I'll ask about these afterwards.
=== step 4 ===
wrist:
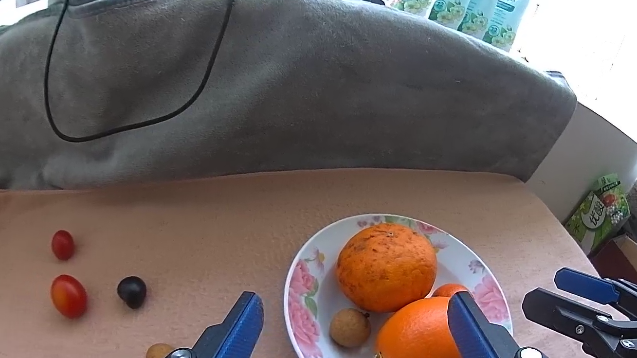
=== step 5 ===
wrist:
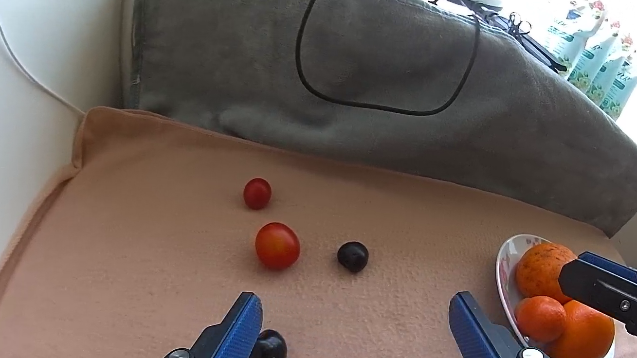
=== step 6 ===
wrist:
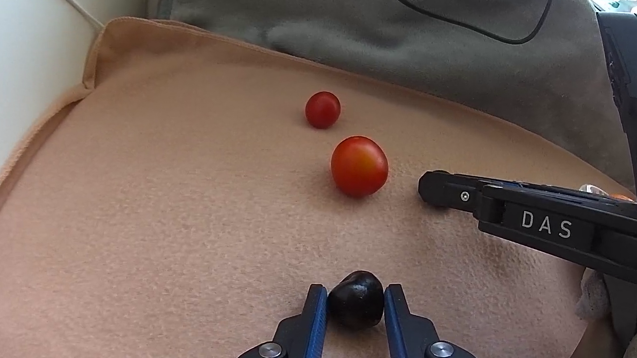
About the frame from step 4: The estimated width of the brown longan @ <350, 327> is 2.8 centimeters.
